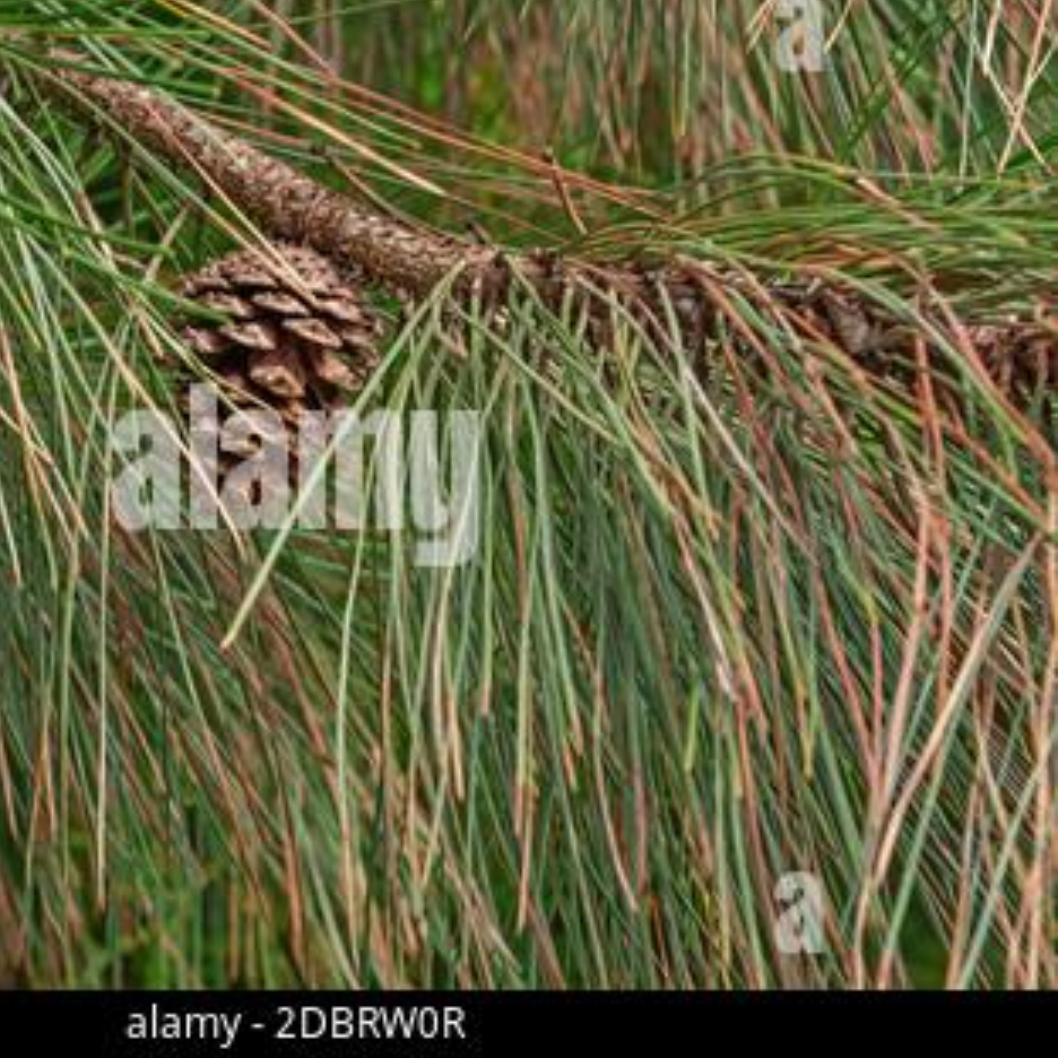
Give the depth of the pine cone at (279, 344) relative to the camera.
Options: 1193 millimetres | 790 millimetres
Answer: 1193 millimetres
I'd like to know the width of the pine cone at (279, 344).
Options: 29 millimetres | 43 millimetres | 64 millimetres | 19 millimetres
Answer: 64 millimetres
